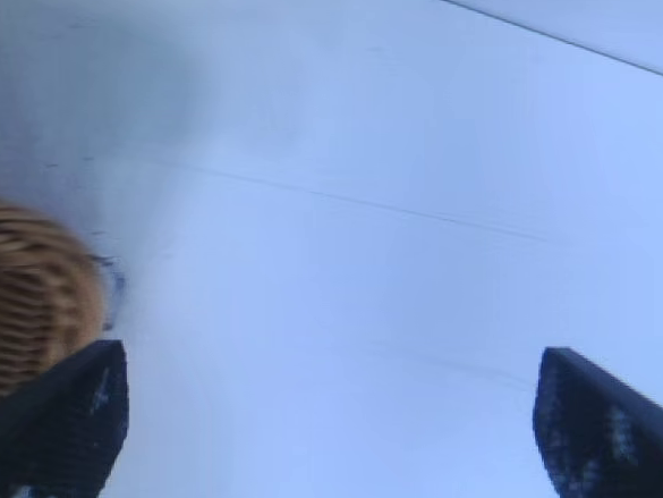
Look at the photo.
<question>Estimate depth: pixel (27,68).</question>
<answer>0.269 m</answer>
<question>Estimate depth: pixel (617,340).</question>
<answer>0.296 m</answer>
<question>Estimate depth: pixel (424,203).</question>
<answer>0.287 m</answer>
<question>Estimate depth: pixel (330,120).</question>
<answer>0.283 m</answer>
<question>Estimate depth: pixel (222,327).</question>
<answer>0.279 m</answer>
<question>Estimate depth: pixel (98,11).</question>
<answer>0.272 m</answer>
